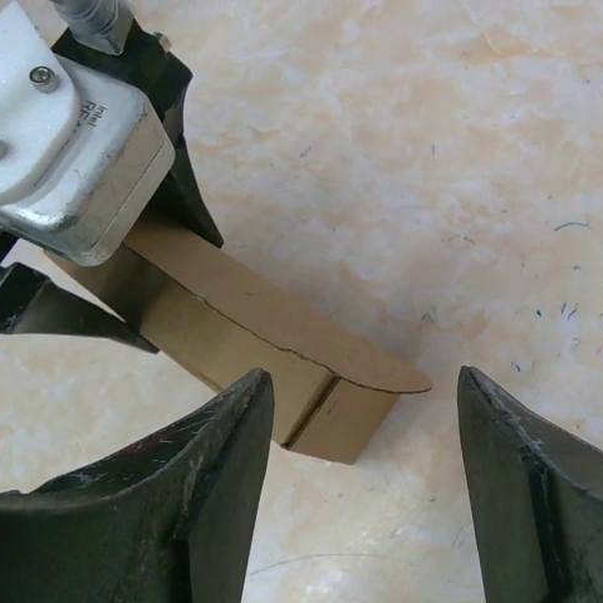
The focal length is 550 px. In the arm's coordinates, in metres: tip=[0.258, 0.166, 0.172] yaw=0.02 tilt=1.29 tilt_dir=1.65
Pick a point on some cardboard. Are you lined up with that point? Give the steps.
Cardboard: at (229, 325)
Where the gripper would land if lowered straight down: (429, 461)
Error right in the picture ≈ -0.071 m
Error up in the picture ≈ 0.042 m
Picture right, in the arm's axes = (cos(yaw), sin(yaw)) = (cos(0.02), sin(0.02)) = (1.000, 0.020)
Picture up, in the arm's axes = (-sin(yaw), cos(yaw)) = (-0.020, 1.000)
Move = error right · picture right + error up · picture up = -0.071 · (1.000, 0.020) + 0.042 · (-0.020, 1.000) = (-0.072, 0.041) m
Target = tip + move = (0.258, 0.166) + (-0.072, 0.041) = (0.186, 0.207) m
Length of the move = √((-0.072)² + 0.041²) = 0.083 m
Lined up (within 0.02 m)? 0.083 ≥ 0.02, so no
